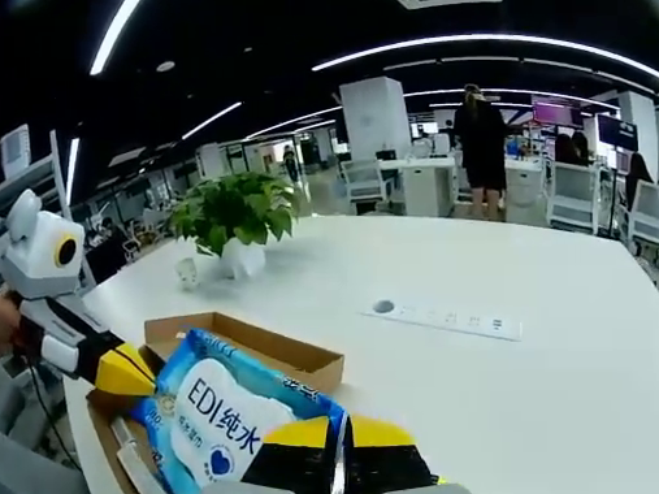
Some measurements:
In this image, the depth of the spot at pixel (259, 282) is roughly 721mm.
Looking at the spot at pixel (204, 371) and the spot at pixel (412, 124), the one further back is the spot at pixel (412, 124).
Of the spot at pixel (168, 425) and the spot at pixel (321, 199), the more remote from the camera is the spot at pixel (321, 199).
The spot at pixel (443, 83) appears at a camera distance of 5111mm.
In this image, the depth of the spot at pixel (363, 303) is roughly 530mm.
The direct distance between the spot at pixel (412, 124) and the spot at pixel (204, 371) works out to 6800mm.
